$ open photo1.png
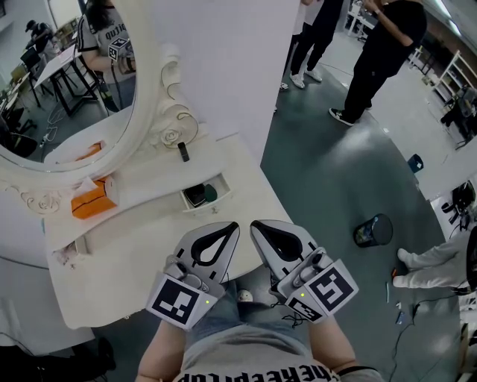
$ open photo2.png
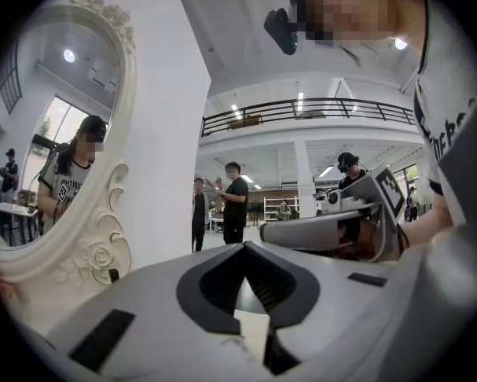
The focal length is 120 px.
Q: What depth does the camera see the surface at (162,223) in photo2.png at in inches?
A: I'd estimate 15.2 in.
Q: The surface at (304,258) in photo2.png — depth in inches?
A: The camera is 2.8 in from the surface at (304,258) in photo2.png.
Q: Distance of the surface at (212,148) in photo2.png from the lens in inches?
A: Roughly 115.8 in.
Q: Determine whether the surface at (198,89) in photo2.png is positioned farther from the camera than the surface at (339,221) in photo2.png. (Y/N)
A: Y
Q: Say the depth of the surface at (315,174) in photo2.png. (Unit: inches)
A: 145.6 in, roughly.
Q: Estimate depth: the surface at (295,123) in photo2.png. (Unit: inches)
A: The depth is 88.3 in.
